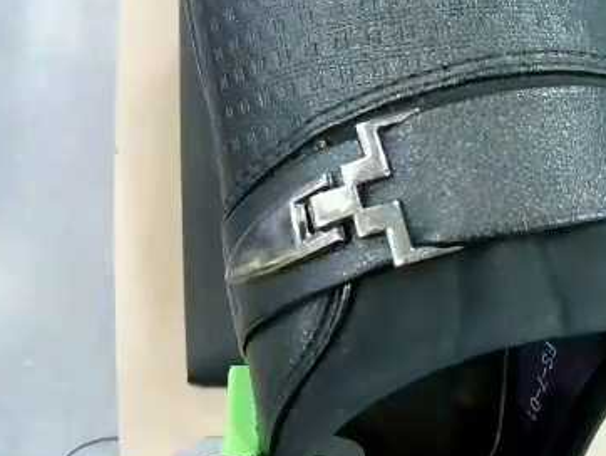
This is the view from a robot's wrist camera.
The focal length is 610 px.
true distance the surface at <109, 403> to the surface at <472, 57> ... 1195 millimeters
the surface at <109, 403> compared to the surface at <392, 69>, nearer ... the surface at <392, 69>
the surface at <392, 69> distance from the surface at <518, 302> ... 40 millimeters
